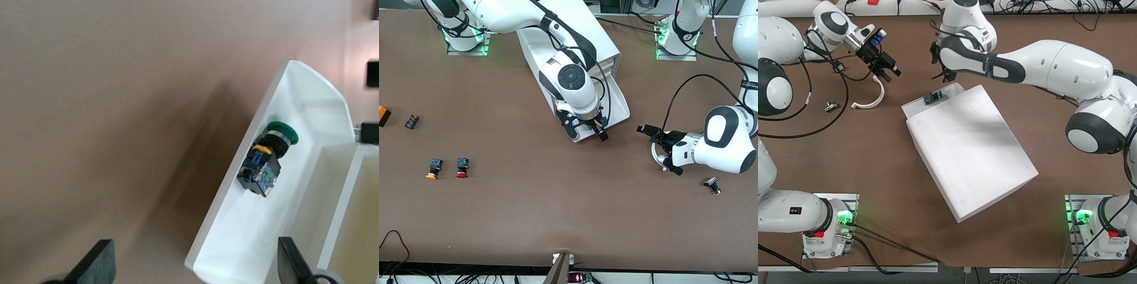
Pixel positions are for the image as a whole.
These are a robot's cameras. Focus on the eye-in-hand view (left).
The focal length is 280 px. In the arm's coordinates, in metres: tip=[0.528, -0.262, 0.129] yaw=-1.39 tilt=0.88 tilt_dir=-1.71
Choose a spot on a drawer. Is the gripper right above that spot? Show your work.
Drawer: at (227, 265)
Where the gripper would land: (90, 179)
Offset right in the picture ≈ 0.114 m
Offset up in the picture ≈ -0.142 m
Picture right, in the arm's axes = (cos(yaw), sin(yaw)) = (cos(-1.39), sin(-1.39)) = (0.180, -0.984)
Picture up, in the arm's axes = (-sin(yaw), cos(yaw)) = (0.984, 0.180)
Move = offset right × picture right + offset up × picture up = 0.114 × (0.180, -0.984) + (-0.142) × (0.984, 0.180) = (-0.119, -0.138) m
Target = tip + move = (0.528, -0.262) + (-0.119, -0.138) = (0.409, -0.400) m
Distance to move = √((-0.119)² + (-0.138)²) = 0.182 m
Lined up (within 0.02 m)? 0.182 ≥ 0.02, so no
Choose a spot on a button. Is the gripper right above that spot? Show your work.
Button: at (268, 159)
Where the gripper would land: (90, 179)
Offset right in the picture ≈ 0.143 m
Offset up in the picture ≈ -0.004 m
Picture right, in the arm's axes = (cos(yaw), sin(yaw)) = (cos(-1.39), sin(-1.39)) = (0.180, -0.984)
Picture up, in the arm's axes = (-sin(yaw), cos(yaw)) = (0.984, 0.180)
Move = offset right × picture right + offset up × picture up = 0.143 × (0.180, -0.984) + (-0.004) × (0.984, 0.180) = (0.022, -0.141) m
Target = tip + move = (0.528, -0.262) + (0.022, -0.141) = (0.550, -0.403) m
Distance to move = √(0.022² + (-0.141)²) = 0.143 m
Lined up (within 0.02 m)? 0.143 ≥ 0.02, so no
